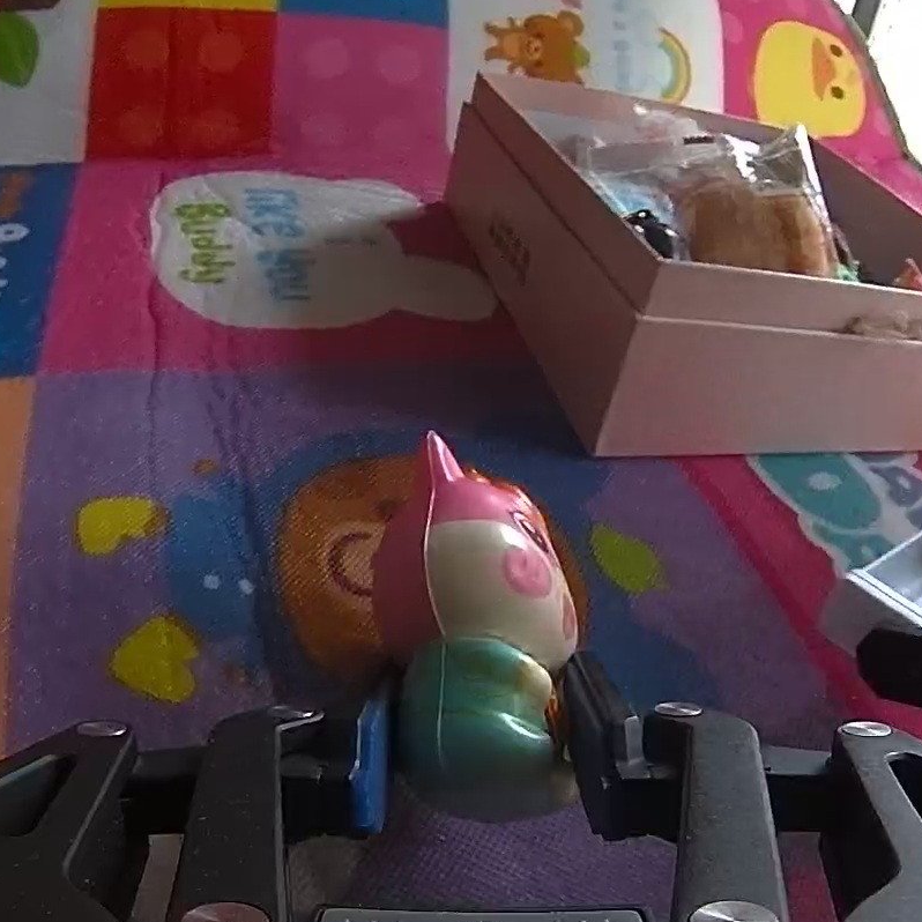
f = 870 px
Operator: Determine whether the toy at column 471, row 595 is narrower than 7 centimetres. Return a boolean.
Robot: true
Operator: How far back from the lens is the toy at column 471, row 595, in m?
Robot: 0.133 metres
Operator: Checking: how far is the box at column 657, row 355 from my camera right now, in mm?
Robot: 247 millimetres
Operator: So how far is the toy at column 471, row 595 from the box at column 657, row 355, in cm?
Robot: 13.7 centimetres
